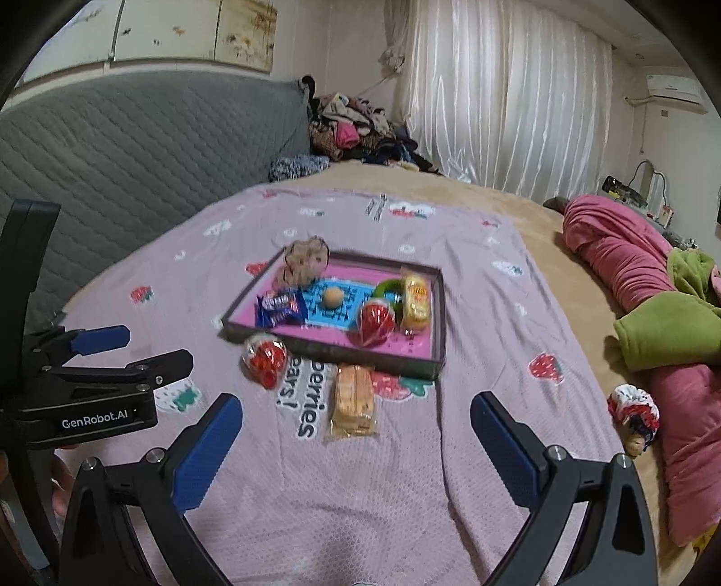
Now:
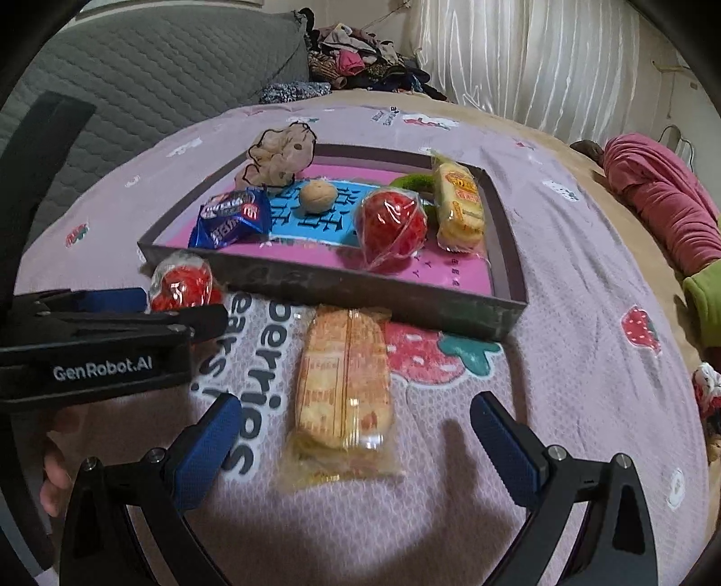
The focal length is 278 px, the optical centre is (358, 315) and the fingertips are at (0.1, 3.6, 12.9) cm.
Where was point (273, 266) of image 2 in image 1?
[311, 342]
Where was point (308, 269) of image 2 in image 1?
[331, 345]
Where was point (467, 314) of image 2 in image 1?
[413, 367]
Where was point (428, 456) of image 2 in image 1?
[391, 427]
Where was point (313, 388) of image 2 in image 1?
[342, 396]
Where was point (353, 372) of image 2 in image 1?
[358, 391]
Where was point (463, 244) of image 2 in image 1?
[416, 328]
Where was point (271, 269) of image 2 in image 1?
[310, 344]
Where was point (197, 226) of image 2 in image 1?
[260, 312]
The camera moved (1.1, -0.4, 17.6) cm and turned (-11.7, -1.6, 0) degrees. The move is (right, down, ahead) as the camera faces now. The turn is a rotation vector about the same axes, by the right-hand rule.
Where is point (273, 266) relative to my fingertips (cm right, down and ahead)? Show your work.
Match in image 1: (311, 342)
Lens distortion: too large to triangulate
Estimated depth ≈ 16.3 cm
Right of the camera ≈ -5.2 cm
Down from the camera ≈ -3.0 cm
From the fingertips = (right, down, depth) - fingertips = (-5.2, -3.0, 16.3) - (0.1, 3.6, 12.9) = (-5.3, -6.6, 3.4) cm
Would closing now pinch that exact spot? no
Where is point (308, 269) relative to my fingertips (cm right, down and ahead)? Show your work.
Match in image 1: (331, 345)
Lens distortion: too large to triangulate
Estimated depth ≈ 16.0 cm
Right of the camera = (x - centre x) · depth / focal length = (308 - 358) · 16.0 / 278 = -2.9 cm
Down from the camera = (y - centre y) · depth / focal length = (269 - 315) · 16.0 / 278 = -2.6 cm
From the fingertips = (right, down, depth) - fingertips = (-2.9, -2.6, 16.0) - (0.1, 3.6, 12.9) = (-3.0, -6.2, 3.1) cm
Would closing now pinch that exact spot? no
